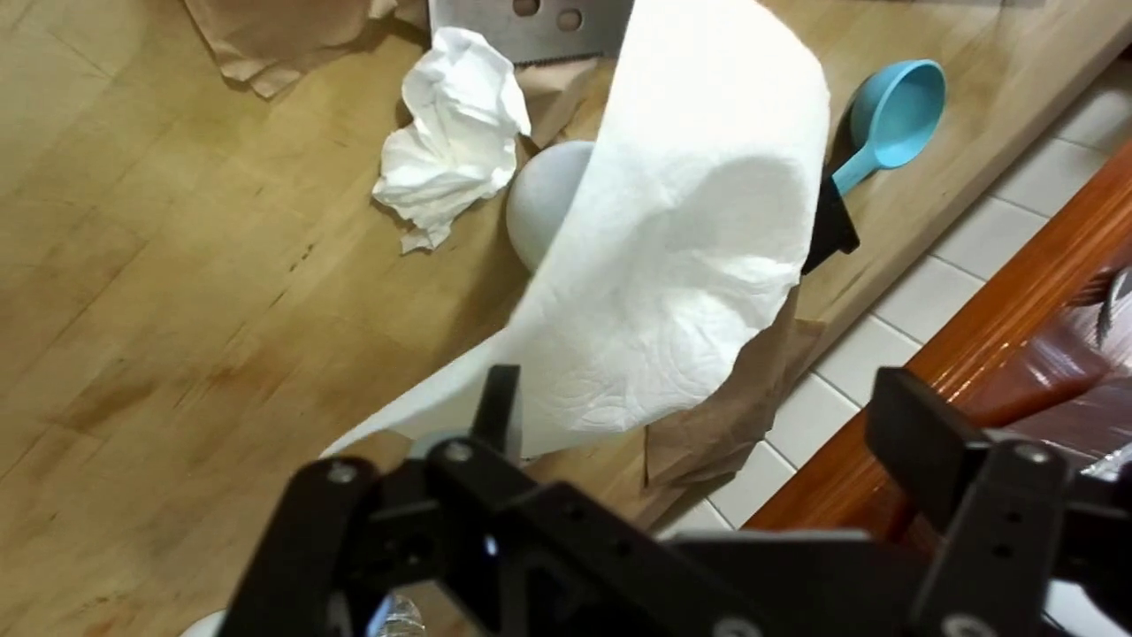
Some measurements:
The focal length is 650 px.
I'm curious how wide the paper towel at pixel (449, 162) is. (in cm) No need to be exact.
Roughly 6cm.
Let me know the length of the paper towel at pixel (449, 162). (in cm) No need to be exact.
10cm or so.
